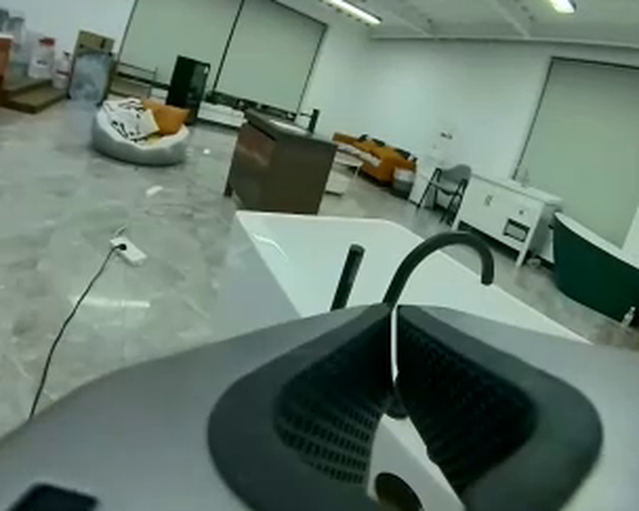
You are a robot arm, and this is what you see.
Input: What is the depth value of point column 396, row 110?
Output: 5.01 metres
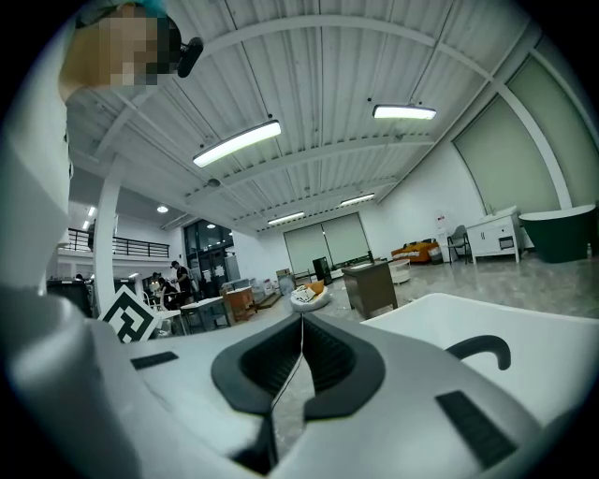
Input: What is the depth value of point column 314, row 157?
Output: 2.24 metres
